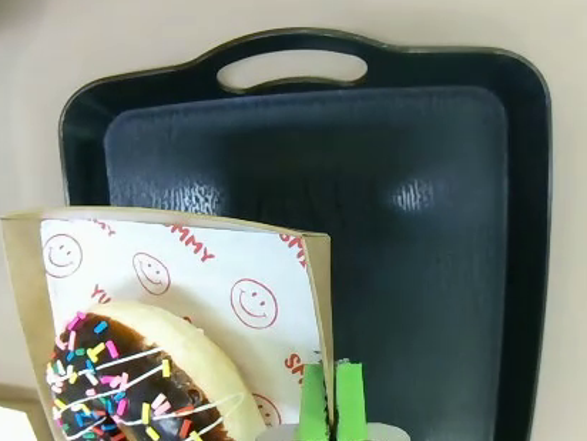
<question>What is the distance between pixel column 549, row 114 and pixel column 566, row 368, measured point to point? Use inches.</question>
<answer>7.0 inches</answer>
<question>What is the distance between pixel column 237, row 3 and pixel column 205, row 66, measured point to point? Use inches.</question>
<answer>2.1 inches</answer>
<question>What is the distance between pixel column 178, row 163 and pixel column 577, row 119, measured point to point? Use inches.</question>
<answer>9.9 inches</answer>
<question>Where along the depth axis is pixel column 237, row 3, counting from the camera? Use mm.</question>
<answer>297 millimeters</answer>
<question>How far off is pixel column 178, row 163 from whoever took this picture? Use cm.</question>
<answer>31.4 centimeters</answer>
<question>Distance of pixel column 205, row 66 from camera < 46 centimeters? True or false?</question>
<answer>True</answer>
